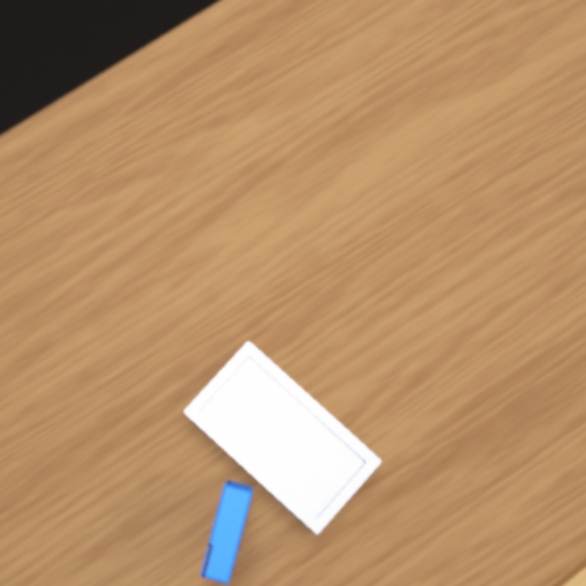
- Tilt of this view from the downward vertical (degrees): 11
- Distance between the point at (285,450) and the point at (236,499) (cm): 6
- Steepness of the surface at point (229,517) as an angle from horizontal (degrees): 0
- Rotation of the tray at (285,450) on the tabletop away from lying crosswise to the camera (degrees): 42
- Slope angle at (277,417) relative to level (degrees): 0
